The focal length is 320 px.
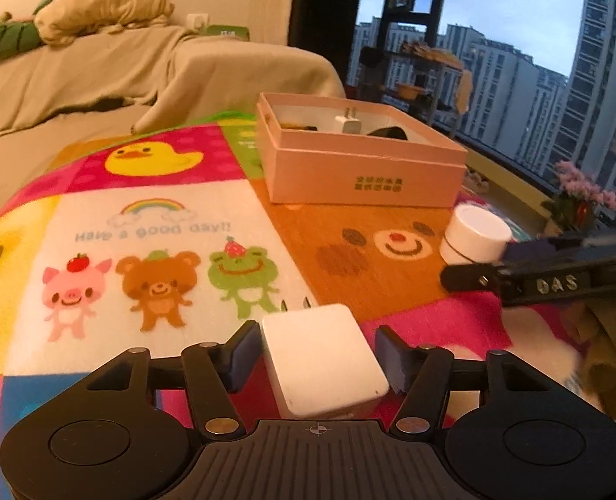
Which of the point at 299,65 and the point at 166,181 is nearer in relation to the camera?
the point at 166,181

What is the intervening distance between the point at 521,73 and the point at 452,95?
635 millimetres

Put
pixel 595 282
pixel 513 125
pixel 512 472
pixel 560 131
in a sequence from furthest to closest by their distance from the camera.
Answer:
pixel 513 125 → pixel 560 131 → pixel 595 282 → pixel 512 472

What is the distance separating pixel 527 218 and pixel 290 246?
78.28 inches

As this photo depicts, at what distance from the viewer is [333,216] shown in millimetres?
283

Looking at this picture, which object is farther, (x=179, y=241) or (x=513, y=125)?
(x=513, y=125)

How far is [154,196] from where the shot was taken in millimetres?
273

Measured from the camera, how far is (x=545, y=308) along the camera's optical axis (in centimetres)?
21.2

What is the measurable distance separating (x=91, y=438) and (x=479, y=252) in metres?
0.249

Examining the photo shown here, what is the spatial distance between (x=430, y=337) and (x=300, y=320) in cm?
9.1

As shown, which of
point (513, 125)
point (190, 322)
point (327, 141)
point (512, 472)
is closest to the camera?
point (512, 472)

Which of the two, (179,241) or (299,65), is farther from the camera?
(299,65)

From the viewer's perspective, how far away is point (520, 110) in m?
1.924

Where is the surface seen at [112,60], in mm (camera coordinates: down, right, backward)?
(-611, -633, -772)

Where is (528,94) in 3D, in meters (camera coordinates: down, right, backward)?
(-1.186, 1.655, -1.828)

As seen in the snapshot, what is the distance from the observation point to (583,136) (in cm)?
156.2

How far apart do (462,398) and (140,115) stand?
0.932 m

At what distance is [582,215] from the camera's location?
1216mm

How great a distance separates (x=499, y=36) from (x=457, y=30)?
15.38 inches

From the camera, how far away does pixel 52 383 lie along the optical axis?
11.6 cm

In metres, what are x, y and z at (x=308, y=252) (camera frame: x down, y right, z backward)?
(0.002, 0.000, -0.236)

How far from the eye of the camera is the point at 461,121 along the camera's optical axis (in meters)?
2.291

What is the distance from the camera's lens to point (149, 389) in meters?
0.071
